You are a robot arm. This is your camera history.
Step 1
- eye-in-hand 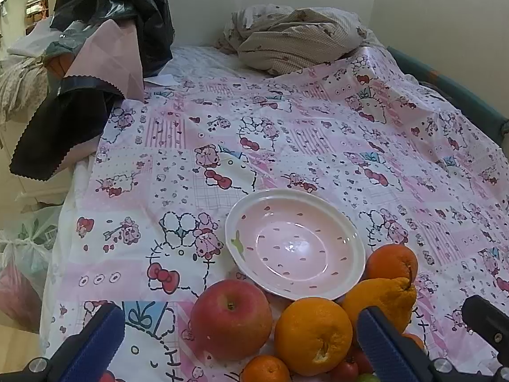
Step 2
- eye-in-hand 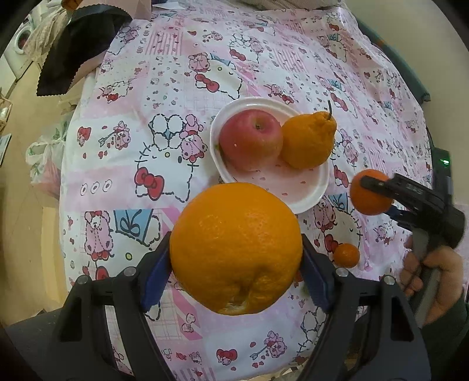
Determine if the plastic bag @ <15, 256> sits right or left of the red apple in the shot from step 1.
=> left
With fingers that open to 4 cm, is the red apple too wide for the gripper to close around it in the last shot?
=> yes
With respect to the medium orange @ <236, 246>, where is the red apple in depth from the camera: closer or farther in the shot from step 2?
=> farther
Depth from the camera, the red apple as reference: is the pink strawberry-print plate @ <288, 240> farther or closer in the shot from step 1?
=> farther
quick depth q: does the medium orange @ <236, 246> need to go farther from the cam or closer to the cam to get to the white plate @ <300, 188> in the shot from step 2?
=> farther
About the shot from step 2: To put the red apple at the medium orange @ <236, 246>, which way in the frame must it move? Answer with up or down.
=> down
